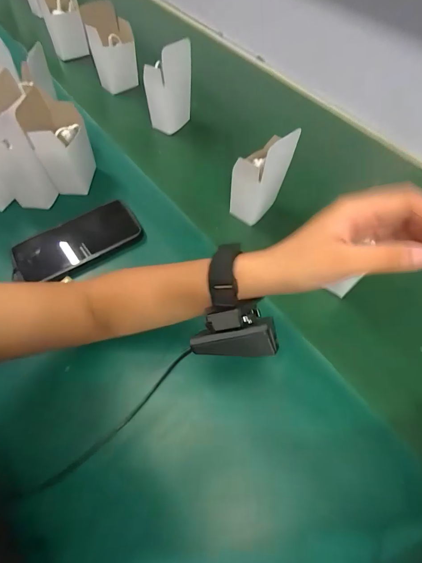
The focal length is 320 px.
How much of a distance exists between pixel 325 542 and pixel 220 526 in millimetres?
93

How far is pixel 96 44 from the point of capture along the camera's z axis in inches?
22.99

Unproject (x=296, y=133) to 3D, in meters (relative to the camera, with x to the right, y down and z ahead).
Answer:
(0.104, -0.183, 0.374)

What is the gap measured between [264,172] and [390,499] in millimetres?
365

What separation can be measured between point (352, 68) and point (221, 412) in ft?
2.82

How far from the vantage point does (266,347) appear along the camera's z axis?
0.26m

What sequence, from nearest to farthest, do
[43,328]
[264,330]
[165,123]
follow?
1. [264,330]
2. [43,328]
3. [165,123]

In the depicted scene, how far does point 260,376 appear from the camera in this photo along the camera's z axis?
0.37 m

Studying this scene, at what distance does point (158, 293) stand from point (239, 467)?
0.655 ft

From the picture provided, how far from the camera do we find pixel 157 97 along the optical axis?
1.790 ft

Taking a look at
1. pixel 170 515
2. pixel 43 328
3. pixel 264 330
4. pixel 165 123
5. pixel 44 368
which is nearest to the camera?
pixel 264 330

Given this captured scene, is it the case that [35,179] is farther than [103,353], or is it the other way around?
[35,179]

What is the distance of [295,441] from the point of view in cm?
34.6

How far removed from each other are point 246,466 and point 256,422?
1.66 inches

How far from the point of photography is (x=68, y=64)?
2.328ft

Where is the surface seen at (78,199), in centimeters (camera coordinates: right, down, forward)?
(-20.8, -13.2, 49.4)

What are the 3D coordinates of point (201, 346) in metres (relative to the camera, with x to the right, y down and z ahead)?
(-0.008, 0.053, 0.272)

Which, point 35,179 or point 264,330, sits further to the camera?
point 35,179

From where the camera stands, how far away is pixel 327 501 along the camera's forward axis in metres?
0.31

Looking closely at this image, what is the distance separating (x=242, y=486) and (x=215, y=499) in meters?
0.03

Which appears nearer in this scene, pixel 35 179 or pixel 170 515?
pixel 170 515

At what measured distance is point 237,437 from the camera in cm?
35.8

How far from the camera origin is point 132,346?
0.39 meters
